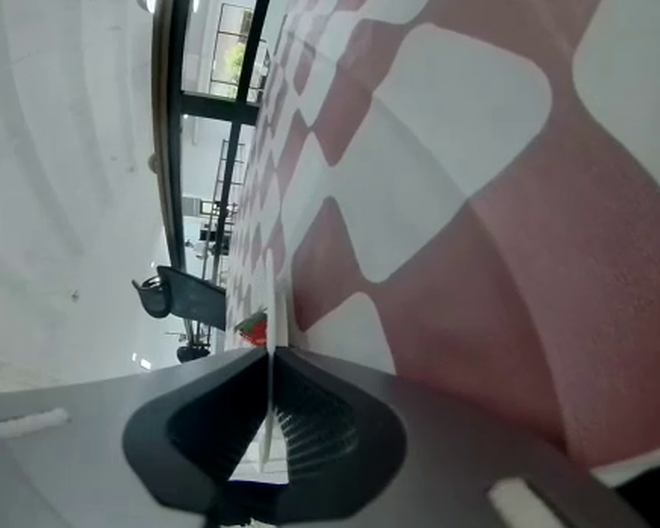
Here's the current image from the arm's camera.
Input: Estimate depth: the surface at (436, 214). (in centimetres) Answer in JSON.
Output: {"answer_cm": 7.3}
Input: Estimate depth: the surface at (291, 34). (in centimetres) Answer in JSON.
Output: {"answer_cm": 25.0}
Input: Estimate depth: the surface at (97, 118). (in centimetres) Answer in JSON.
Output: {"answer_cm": 245.8}
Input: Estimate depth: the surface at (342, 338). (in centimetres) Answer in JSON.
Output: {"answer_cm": 11.8}
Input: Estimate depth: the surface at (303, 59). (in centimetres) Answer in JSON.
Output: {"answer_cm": 19.7}
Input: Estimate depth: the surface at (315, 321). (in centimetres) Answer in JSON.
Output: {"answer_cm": 14.7}
